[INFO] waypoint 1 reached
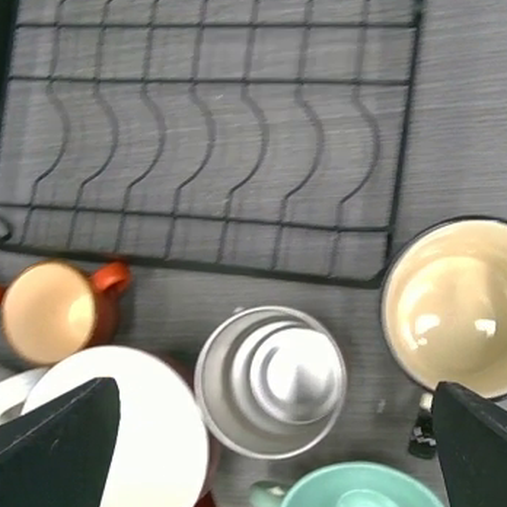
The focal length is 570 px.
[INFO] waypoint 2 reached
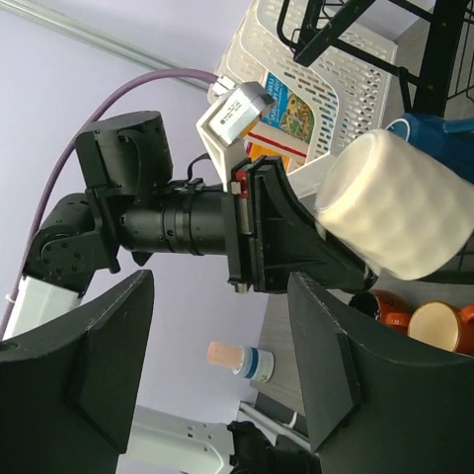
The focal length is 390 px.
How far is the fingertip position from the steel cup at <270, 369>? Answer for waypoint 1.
7.7 inches

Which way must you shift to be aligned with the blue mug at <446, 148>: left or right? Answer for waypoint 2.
right

